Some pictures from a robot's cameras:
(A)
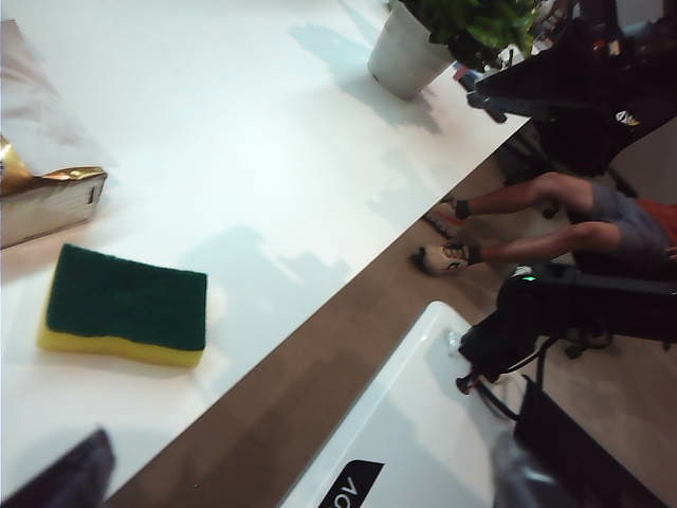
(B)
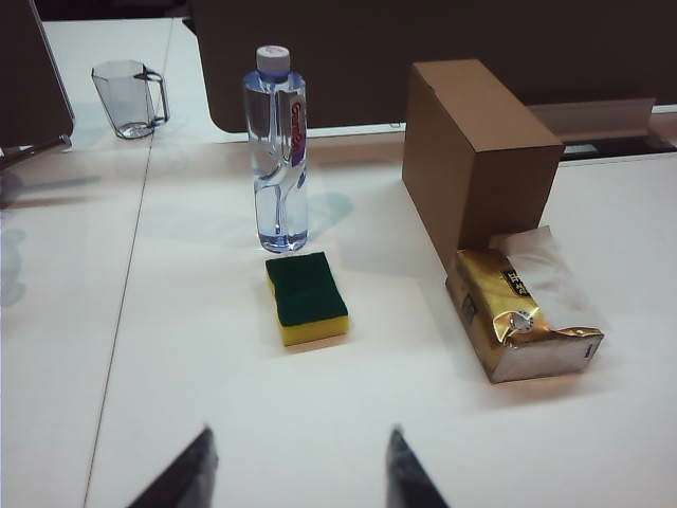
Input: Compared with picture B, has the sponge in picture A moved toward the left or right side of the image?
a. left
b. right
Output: a. left
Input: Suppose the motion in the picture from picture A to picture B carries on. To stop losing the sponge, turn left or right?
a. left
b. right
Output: b. right
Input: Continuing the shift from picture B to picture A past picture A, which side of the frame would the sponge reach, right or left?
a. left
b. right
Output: a. left
